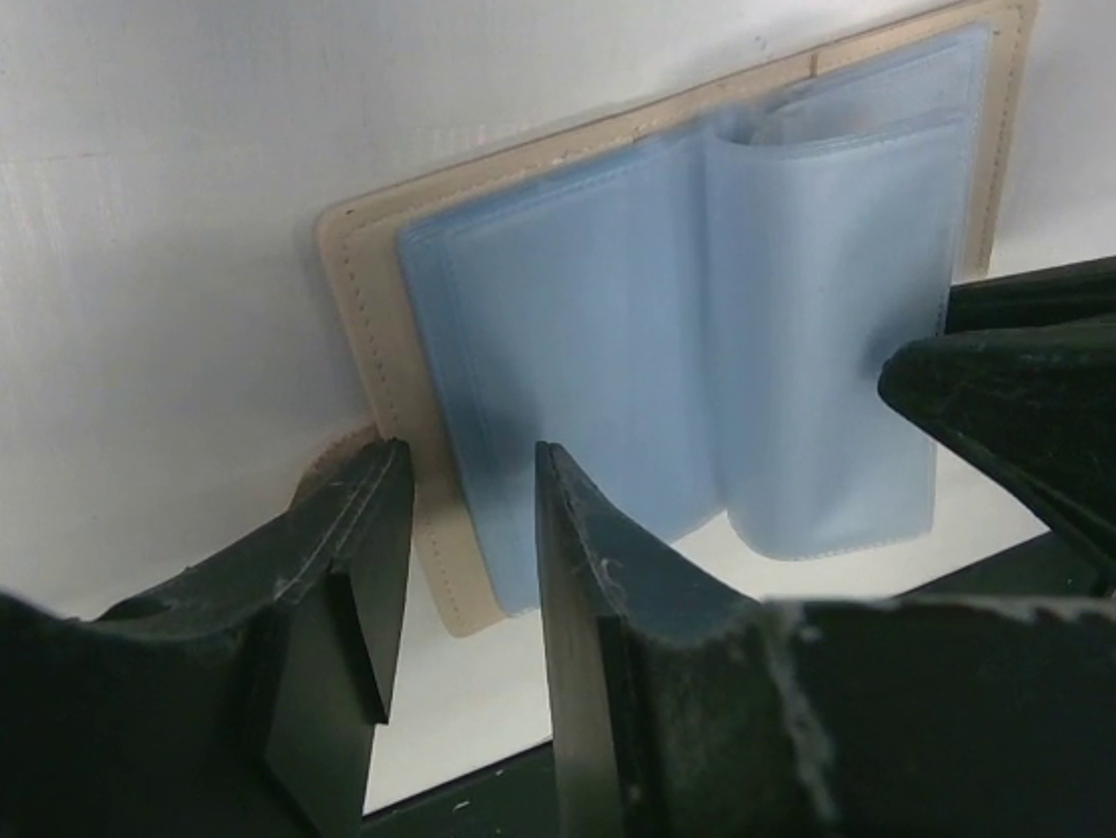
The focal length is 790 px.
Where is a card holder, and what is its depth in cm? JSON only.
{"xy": [682, 305], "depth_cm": 15.9}
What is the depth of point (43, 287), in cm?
11.3
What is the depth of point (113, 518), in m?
0.133
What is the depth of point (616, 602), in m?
0.073
